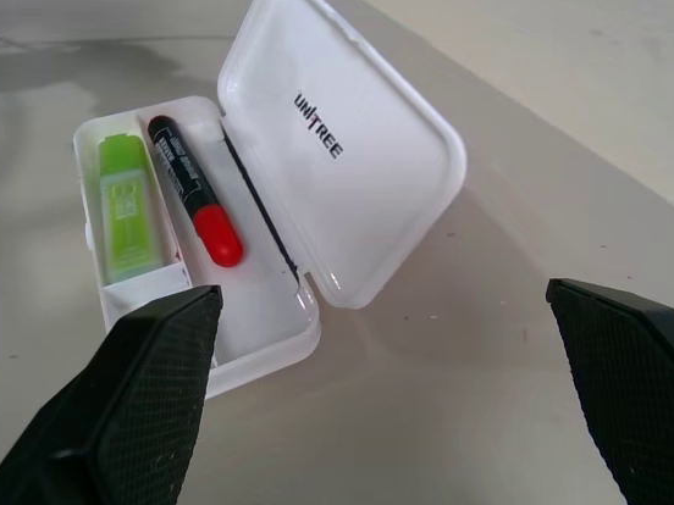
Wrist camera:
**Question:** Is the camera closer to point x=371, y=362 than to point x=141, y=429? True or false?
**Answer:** false

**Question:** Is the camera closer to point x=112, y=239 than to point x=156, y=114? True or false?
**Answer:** true

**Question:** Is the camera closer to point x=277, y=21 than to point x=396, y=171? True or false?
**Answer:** false

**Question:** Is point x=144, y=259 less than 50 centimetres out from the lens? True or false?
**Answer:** true

